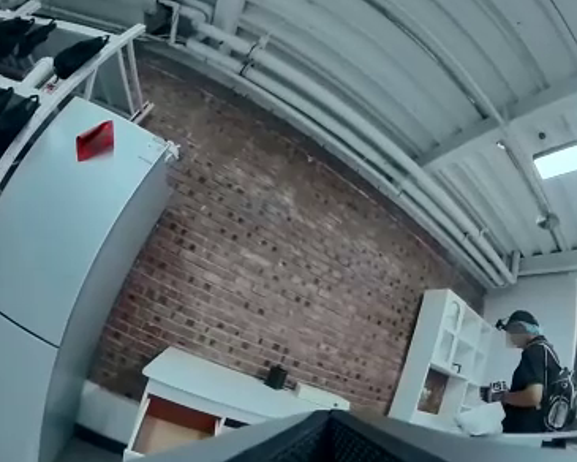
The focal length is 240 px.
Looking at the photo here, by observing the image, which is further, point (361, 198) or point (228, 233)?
point (361, 198)

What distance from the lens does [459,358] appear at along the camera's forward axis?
170.7cm

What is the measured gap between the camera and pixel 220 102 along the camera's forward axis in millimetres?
1812

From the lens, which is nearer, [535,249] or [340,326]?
[340,326]

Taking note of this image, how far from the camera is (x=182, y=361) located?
103.8 centimetres

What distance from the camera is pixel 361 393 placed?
4.887 feet

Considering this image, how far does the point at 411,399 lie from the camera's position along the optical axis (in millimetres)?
1350

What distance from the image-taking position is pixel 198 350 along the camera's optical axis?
126.3 centimetres

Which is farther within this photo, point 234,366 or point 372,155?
point 372,155

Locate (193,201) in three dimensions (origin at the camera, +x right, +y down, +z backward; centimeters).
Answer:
(-60.0, -19.9, -153.1)

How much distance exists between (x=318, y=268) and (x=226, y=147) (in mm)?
1071

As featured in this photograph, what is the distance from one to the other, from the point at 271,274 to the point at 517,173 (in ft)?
7.341

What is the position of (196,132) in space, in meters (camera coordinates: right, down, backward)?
(-0.641, -0.706, -1.676)

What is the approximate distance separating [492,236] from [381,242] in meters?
1.576

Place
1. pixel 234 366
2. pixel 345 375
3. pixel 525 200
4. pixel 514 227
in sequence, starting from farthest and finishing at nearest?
pixel 514 227 > pixel 525 200 > pixel 345 375 > pixel 234 366

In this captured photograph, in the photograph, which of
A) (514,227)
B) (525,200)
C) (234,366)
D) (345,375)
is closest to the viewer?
(234,366)

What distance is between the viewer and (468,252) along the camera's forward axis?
216.2cm

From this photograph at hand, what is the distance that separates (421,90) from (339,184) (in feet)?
3.164

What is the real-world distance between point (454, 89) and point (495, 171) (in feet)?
2.725

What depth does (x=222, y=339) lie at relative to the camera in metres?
1.328

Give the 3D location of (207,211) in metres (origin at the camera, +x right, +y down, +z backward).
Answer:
(-0.511, -0.136, -1.541)

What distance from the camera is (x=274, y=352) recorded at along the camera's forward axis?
4.596 feet

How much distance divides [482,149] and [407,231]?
99.0cm
